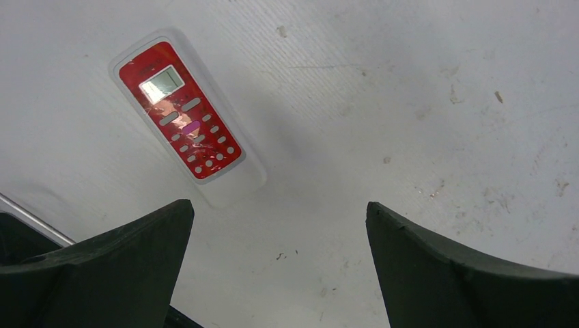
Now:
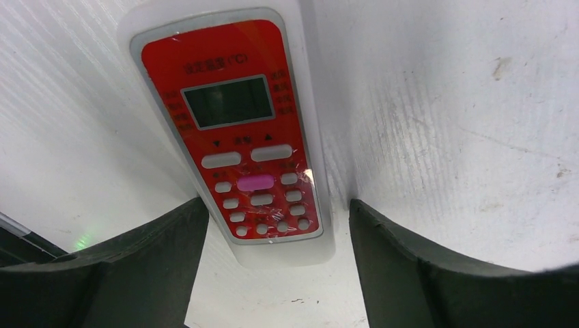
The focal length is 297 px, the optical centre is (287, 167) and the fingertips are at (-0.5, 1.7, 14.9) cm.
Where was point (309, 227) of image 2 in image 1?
[235, 151]
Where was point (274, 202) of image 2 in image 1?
[206, 137]
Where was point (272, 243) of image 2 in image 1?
[220, 176]
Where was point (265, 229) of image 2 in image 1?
[211, 162]
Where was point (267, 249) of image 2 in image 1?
[220, 183]
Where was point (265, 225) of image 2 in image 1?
[209, 160]
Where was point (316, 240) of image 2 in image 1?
[245, 162]
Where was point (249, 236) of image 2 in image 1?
[204, 172]
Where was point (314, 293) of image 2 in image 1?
[287, 240]
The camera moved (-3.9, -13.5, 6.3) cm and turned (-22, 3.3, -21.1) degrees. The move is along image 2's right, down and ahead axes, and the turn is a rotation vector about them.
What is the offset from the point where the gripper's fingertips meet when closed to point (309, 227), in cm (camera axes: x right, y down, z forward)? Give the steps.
Same point in image 1: (235, 151)
Lens distortion: small
Without the rotation = (235, 151) rotated by (22, -3.3, 21.1) degrees = (244, 5)
Shift in y = 5 - 227 = -222 px
Pixels from centre = 5 - 167 = -162 px
Depth = (focal length * move down - pixels from centre * move ahead) / shift = (297 * (-13.5) - (-162) * 6.3) / (-222) = (-4009.5 - (-1020.6)) / (-222) = -2988.9 / (-222) = 13.5 cm
Right of the camera = (x - centre x) * depth / focal length = (309 - 287) * 13.5 / 297 = 1.0 cm
Down from the camera = (y - centre y) * depth / focal length = (227 - 167) * 13.5 / 297 = 2.7 cm
From the fingertips = (right, down, depth) - fingertips = (1.0, 2.7, 13.5) - (-0.5, 1.7, 14.9) = (1.5, 1.0, -1.4) cm
Between the fingers? yes
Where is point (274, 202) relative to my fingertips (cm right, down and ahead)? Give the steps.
Same point in image 1: (206, 137)
Lens distortion: small
Without the rotation = (206, 137) rotated by (22, -3.3, 21.1) degrees = (216, -26)
Shift in y = -26 - 202 = -228 px
Pixels from centre = -26 - 167 = -193 px
Depth = (focal length * move down - pixels from centre * move ahead) / shift = (297 * (-13.5) - (-193) * 6.3) / (-228) = (-4009.5 - (-1215.9)) / (-228) = -2793.6 / (-228) = 12.3 cm
Right of the camera = (x - centre x) * depth / focal length = (274 - 287) * 12.3 / 297 = -0.5 cm
Down from the camera = (y - centre y) * depth / focal length = (202 - 167) * 12.3 / 297 = 1.4 cm
From the fingertips = (right, down, depth) - fingertips = (-0.5, 1.4, 12.3) - (-0.5, 1.7, 14.9) = (0.0, -0.3, -2.6) cm
Between the fingers? no
